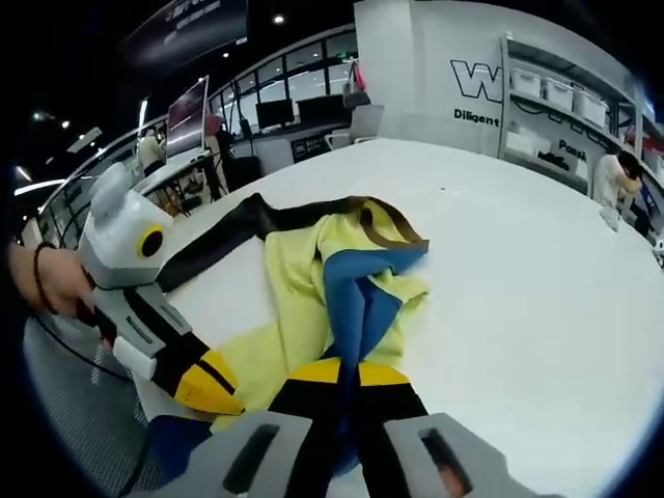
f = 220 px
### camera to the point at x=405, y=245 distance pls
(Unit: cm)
25.6 centimetres.

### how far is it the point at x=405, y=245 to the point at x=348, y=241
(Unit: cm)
6.9 centimetres.

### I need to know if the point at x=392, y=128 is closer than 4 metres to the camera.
Yes.

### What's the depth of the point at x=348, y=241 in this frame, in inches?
10.3 inches.

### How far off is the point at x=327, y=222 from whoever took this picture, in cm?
26.5 centimetres.

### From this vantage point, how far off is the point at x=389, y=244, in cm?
26.7 centimetres.

